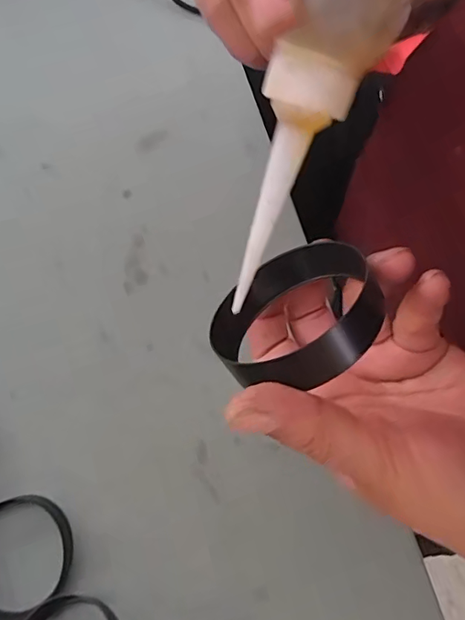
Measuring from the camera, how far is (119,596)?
1.188ft

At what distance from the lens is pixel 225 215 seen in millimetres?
379

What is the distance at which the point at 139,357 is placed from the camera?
1.276 feet

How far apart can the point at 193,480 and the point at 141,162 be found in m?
0.252

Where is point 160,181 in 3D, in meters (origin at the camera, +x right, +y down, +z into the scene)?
(-0.061, -0.114, 0.403)

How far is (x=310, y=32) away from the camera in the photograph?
0.438 ft

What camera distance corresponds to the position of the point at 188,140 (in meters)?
0.402

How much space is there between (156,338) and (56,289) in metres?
0.089

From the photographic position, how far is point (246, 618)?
353 mm

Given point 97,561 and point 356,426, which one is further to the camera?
point 97,561

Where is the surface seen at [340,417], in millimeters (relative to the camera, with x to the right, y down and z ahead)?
(38, 34, 178)

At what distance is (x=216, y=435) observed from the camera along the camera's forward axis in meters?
0.375

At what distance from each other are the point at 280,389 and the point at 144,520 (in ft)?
0.793

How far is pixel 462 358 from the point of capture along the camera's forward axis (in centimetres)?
22.5

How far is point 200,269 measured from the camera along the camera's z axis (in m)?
0.379

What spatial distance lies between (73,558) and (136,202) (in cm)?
25.7

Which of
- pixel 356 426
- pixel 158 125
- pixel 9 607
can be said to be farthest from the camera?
pixel 158 125

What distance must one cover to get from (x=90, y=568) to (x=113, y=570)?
16 mm

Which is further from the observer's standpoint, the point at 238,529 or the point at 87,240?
the point at 87,240

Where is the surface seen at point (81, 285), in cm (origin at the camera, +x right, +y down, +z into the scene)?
(-12.0, -2.6, 39.3)

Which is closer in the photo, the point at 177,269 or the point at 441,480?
the point at 441,480

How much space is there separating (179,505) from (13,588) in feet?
0.374

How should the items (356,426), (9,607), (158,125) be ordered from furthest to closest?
(158,125) > (9,607) > (356,426)
